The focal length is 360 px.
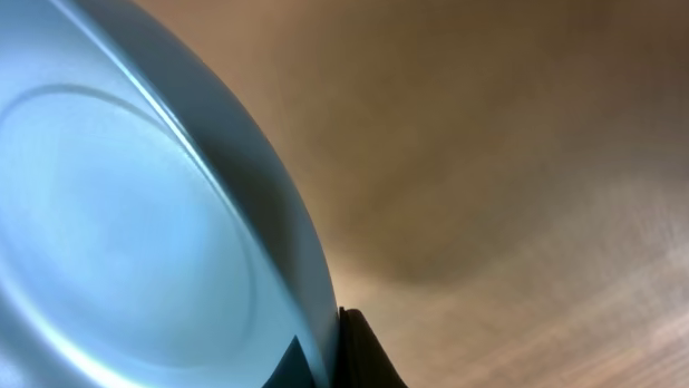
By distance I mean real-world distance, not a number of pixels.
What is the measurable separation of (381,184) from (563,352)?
158mm

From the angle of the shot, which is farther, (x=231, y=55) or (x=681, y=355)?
(x=231, y=55)

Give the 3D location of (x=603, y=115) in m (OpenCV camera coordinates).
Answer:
(0.162, -0.049, 0.224)

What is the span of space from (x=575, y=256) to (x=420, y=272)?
0.097 m

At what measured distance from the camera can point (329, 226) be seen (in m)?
0.270

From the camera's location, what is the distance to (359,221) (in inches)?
10.40

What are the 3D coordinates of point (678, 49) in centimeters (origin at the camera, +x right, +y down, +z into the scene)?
(19.9, -8.6, 21.4)

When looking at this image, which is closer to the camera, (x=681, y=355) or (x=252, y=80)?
(x=681, y=355)

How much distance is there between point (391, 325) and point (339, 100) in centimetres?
16.7

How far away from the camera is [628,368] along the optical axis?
21.8cm

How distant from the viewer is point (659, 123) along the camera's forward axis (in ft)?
0.709

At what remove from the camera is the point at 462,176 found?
24.6 cm

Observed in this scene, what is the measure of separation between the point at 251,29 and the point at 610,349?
1.109 ft

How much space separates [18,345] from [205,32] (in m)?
0.252

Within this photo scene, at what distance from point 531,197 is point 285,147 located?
6.99 inches

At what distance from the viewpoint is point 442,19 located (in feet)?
0.825

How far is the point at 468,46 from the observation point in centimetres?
24.6

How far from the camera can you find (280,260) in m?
0.069

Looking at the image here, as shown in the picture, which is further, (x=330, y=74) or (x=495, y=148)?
(x=330, y=74)

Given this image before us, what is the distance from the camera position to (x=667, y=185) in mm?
214

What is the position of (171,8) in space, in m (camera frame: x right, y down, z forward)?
(-0.153, -0.164, 0.314)
